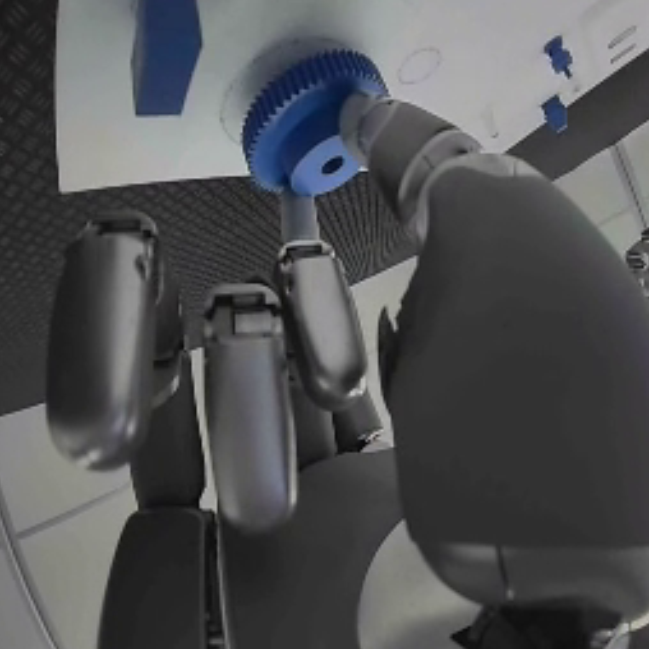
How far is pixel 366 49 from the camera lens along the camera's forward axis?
0.118m

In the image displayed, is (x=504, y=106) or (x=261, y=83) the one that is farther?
(x=504, y=106)

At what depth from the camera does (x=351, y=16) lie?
0.320ft

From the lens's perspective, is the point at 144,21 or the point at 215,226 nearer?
the point at 144,21

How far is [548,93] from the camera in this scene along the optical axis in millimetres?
225

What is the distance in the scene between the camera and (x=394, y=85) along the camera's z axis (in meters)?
0.149

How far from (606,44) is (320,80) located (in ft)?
0.785

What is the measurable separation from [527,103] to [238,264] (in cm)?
29.7

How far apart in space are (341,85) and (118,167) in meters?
0.099

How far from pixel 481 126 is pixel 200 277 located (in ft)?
0.895

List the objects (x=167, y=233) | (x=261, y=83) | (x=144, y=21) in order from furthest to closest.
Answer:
(x=167, y=233), (x=261, y=83), (x=144, y=21)

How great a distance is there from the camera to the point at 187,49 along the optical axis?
0.201ft

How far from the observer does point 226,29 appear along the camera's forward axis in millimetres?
88

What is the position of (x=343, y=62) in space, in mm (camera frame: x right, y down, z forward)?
(4, -71, 104)

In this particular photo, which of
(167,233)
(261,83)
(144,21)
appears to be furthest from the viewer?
(167,233)

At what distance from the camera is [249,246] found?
0.304m

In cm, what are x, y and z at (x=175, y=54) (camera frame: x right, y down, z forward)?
(-3.4, -4.3, 6.1)

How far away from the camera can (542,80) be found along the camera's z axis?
0.198 metres

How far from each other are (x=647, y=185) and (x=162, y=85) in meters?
1.613

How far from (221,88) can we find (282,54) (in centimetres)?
2.5

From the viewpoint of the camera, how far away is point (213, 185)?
184mm

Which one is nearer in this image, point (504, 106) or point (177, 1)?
point (177, 1)

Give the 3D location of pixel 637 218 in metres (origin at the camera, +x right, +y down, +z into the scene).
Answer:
(1.246, -0.298, 0.977)
